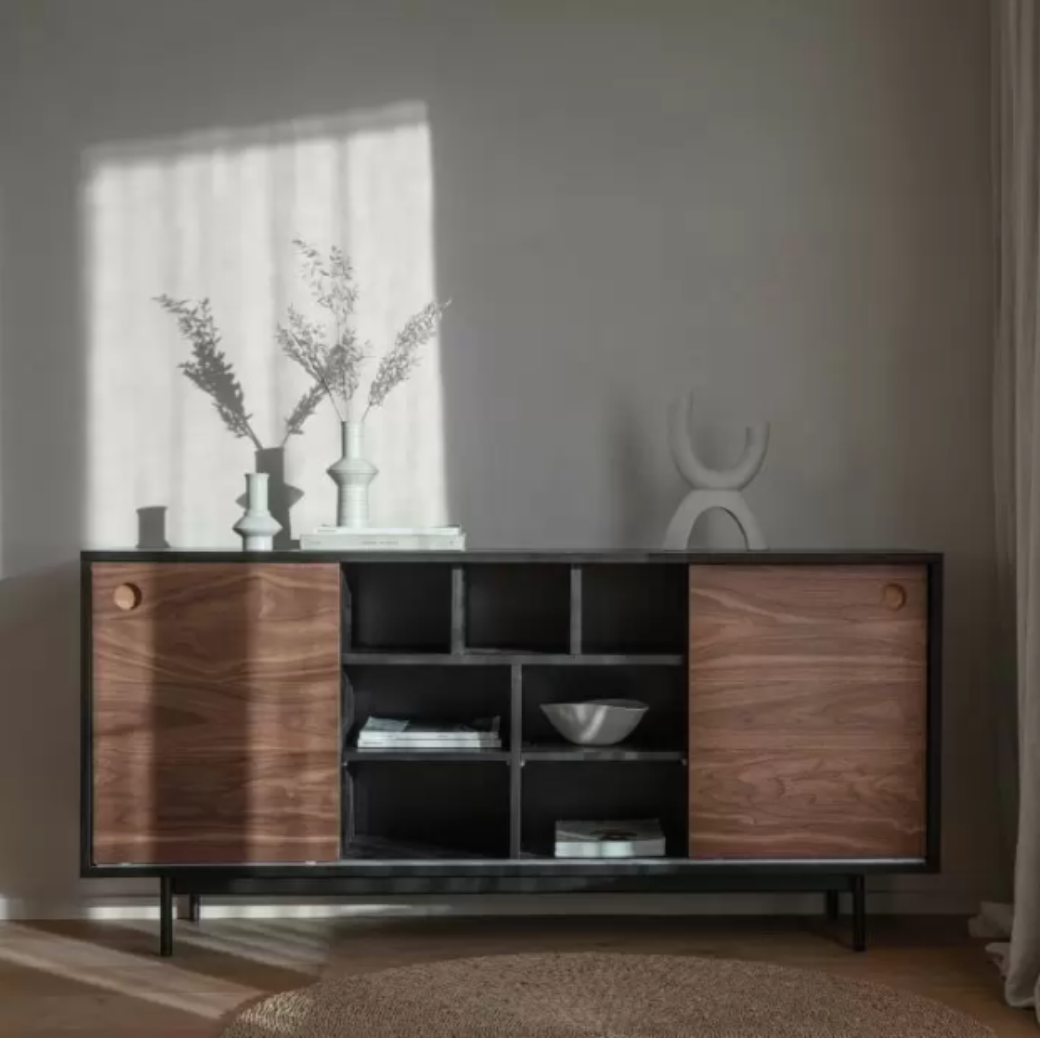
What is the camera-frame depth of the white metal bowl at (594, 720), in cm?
271.9
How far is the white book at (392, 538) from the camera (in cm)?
271.9
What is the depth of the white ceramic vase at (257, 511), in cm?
280.3
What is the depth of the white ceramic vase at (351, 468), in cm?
286.5
